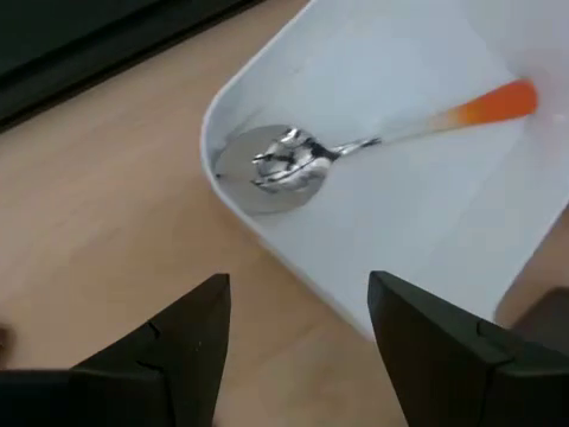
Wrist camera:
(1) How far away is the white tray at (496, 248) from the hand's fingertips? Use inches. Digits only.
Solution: 6.3
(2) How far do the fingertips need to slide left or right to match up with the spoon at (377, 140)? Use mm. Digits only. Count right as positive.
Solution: 51
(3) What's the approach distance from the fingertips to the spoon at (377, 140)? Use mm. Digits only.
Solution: 110
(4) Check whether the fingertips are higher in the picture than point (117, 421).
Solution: yes
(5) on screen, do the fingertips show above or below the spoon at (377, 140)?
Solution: below
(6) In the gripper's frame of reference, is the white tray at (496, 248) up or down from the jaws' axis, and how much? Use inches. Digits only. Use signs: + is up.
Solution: -1.3
